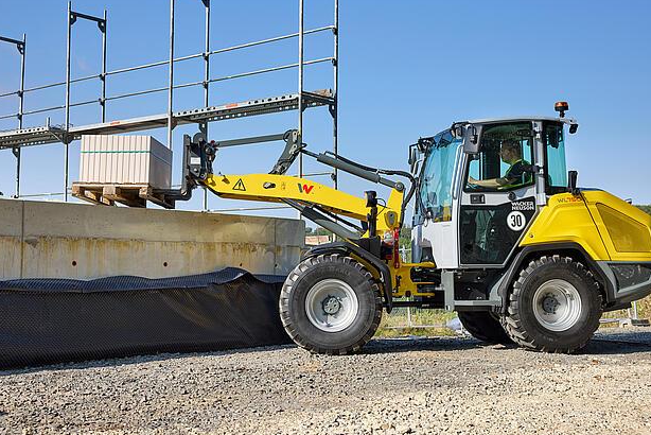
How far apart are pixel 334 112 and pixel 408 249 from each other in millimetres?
3266

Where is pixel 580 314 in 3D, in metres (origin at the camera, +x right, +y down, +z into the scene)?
(3.07, 1.17, 10.08)

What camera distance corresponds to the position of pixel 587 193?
10375mm

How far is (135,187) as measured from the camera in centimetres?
1136

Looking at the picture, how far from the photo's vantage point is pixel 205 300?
407 inches

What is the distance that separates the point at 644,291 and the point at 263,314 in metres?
4.81

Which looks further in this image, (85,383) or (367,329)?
(367,329)

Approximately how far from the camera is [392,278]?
10.5m

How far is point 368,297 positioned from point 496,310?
1.59 m

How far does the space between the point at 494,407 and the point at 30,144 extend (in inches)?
726

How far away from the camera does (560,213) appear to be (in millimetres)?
10159

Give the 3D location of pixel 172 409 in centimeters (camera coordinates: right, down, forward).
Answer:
(-119, 149, 644)

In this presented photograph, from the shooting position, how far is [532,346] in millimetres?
10005

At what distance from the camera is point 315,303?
32.6 feet

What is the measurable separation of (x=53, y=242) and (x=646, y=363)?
695cm

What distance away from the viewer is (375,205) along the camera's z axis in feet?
35.1

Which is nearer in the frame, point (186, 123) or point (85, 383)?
point (85, 383)

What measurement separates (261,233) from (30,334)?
3.99 meters

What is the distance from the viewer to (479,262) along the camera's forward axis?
10207mm

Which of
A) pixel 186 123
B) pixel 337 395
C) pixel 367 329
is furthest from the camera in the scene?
pixel 186 123

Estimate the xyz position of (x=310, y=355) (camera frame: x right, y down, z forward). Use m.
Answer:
(-0.18, 1.62, 9.74)

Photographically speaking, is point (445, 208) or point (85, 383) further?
point (445, 208)

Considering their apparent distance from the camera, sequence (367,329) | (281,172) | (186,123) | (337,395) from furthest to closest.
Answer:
1. (186,123)
2. (281,172)
3. (367,329)
4. (337,395)
